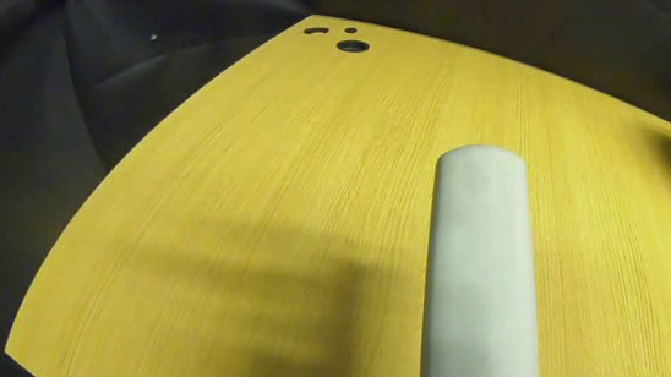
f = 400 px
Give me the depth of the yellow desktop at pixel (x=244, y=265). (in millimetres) 295 mm
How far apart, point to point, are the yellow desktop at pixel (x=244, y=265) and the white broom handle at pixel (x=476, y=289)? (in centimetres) 21.9 cm
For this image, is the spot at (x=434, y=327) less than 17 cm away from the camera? yes
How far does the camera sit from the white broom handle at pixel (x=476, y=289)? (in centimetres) 11.1 cm
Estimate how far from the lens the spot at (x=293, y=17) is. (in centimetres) 73.3 cm
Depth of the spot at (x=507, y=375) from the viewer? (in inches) 3.6 in
